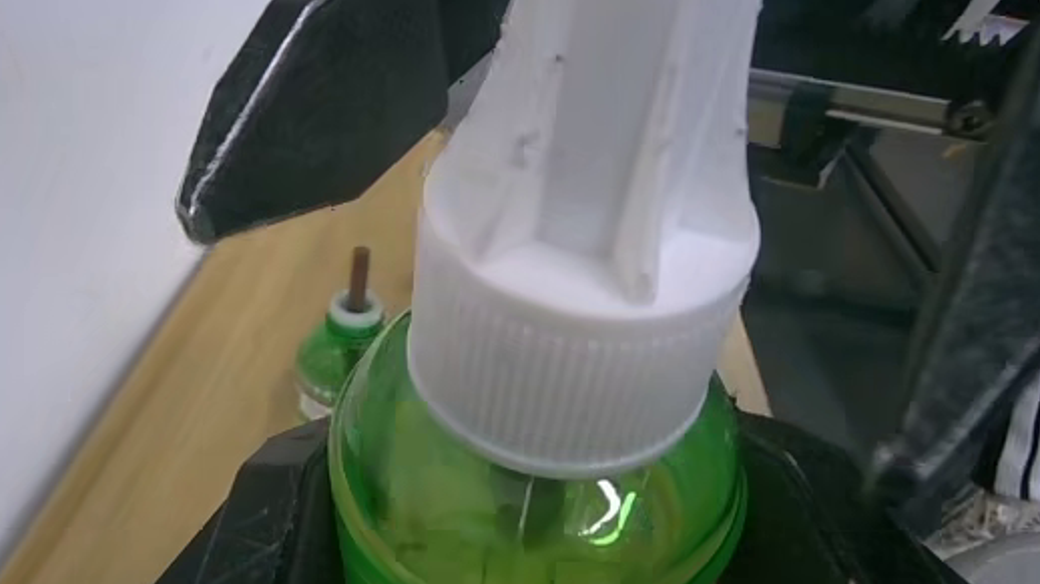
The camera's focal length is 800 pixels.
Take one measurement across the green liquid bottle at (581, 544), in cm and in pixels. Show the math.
Physical span ≈ 3.7 cm
Edge pixels: (332, 492), (719, 573)
Span in pixels = √((719 - 332)² + (573 - 492)²) = 395 px
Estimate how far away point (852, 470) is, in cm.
7.3
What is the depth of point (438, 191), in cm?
6.0
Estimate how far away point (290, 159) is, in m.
0.082
